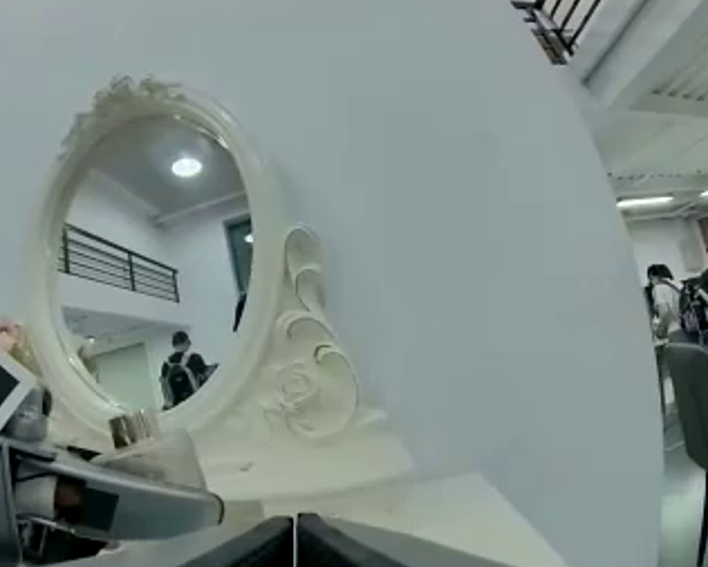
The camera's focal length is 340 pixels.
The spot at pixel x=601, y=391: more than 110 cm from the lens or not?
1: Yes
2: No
2
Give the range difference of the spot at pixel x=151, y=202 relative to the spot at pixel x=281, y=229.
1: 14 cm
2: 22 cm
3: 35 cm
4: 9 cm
4
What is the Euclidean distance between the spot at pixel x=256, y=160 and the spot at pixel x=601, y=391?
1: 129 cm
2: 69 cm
2
